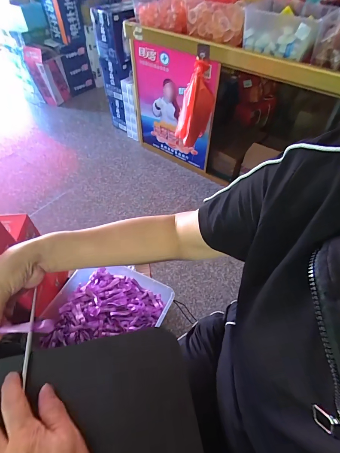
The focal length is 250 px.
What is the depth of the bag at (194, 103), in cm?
129.4
